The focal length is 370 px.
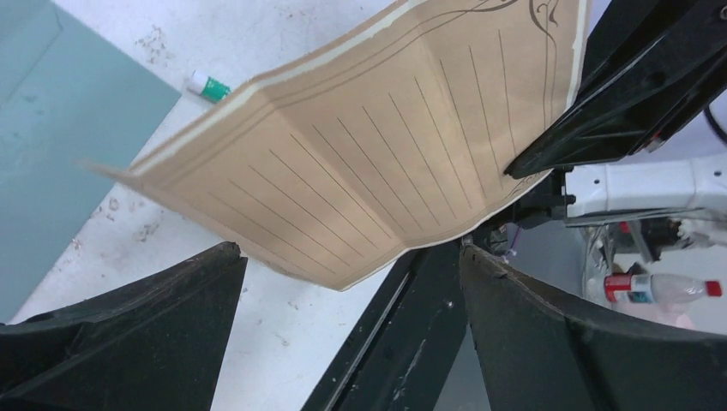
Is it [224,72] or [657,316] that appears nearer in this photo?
[224,72]

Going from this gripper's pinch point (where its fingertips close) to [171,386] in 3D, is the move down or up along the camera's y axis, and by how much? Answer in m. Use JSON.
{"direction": "down", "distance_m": 0.030}

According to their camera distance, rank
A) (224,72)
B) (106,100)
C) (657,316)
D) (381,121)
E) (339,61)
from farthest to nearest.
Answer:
(657,316) → (224,72) → (106,100) → (381,121) → (339,61)

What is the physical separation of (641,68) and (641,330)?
0.574ft

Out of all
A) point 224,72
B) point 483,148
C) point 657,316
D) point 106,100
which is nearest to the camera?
point 483,148

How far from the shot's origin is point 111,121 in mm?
305

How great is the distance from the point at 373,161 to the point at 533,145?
0.100 metres

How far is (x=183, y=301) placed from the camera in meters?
0.102

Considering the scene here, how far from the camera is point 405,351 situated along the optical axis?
0.472 m

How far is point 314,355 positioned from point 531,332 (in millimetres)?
342

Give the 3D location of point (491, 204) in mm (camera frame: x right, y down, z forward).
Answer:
(86, -4, 246)

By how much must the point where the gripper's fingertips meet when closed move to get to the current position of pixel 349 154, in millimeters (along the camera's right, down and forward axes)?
(-1, -43, 24)

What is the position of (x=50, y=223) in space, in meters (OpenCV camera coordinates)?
(-0.229, 0.010, 0.269)

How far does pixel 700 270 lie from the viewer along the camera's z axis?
1892 mm

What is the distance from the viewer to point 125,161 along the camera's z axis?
1.007ft

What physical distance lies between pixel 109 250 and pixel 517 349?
1.015 ft

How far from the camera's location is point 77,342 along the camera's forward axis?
0.065 metres

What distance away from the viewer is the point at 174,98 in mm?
340

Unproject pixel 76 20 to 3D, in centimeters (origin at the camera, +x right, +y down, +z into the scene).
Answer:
(-23.4, -15.5, 30.1)

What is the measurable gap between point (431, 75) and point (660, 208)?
1.571ft

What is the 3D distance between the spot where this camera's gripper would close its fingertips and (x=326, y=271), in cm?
10.7

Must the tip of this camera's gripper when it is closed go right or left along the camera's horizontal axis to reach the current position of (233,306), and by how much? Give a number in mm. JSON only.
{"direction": "left", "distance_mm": 43}

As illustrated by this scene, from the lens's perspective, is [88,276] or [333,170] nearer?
[333,170]

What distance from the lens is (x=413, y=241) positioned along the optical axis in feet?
0.864

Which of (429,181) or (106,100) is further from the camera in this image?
(106,100)

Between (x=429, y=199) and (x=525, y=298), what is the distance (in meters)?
0.133

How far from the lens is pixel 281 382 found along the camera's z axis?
0.363 metres
